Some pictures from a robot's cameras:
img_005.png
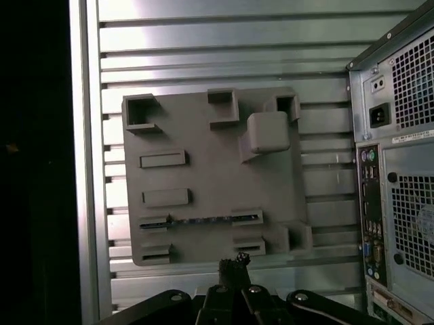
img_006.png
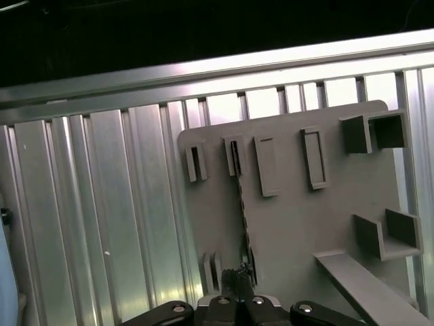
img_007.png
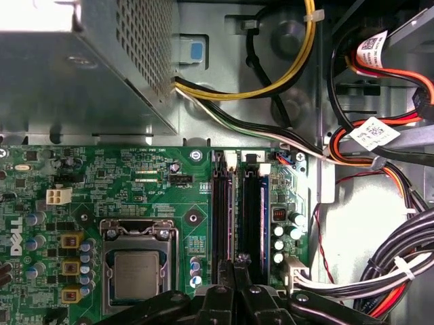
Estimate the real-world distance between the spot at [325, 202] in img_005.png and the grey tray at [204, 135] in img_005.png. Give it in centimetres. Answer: 17.5
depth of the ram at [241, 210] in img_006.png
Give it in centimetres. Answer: 26.2
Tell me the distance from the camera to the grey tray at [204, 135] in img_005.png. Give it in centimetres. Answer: 33.1
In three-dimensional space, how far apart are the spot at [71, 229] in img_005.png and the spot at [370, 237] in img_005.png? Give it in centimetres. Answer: 110.3
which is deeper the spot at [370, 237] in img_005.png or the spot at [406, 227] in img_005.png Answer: spot at [370, 237] in img_005.png
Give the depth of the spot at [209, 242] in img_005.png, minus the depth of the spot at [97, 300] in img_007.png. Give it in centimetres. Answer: 14.5
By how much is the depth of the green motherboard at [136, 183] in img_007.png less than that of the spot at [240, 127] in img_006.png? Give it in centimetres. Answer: 7.6
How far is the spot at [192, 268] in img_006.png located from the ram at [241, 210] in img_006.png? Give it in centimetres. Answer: 8.0
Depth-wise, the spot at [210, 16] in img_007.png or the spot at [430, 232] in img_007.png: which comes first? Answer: spot at [430, 232] in img_007.png
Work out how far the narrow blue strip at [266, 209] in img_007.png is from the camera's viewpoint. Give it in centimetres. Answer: 16.3
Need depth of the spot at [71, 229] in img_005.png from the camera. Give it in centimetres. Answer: 108.2
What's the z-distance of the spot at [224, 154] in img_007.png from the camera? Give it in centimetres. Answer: 18.5
